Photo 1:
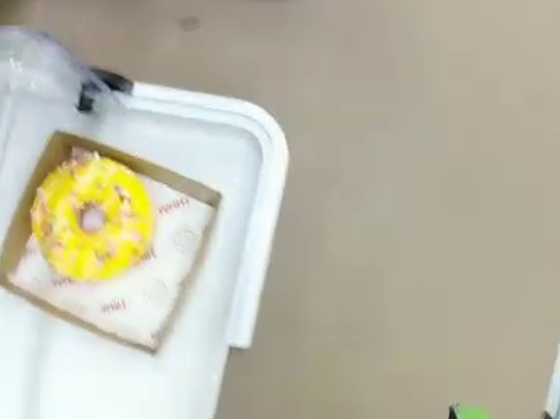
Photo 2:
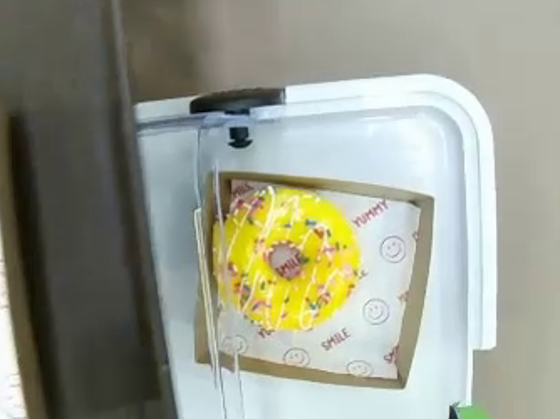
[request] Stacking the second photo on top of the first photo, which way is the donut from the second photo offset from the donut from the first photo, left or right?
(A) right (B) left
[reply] (A) right
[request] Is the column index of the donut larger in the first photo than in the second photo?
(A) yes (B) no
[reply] (B) no
